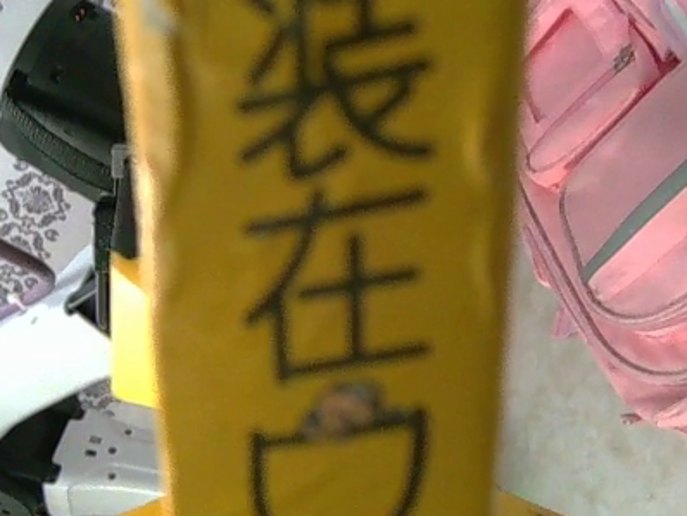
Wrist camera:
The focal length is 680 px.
the point at <565, 333> z-depth (cm) ... 57
depth reading for the point at <447, 64> (cm) ... 4
the point at <78, 4> observed depth (cm) ... 26
estimated depth of the point at <572, 199> (cm) ... 43
range to the point at <78, 69> (cm) ... 25
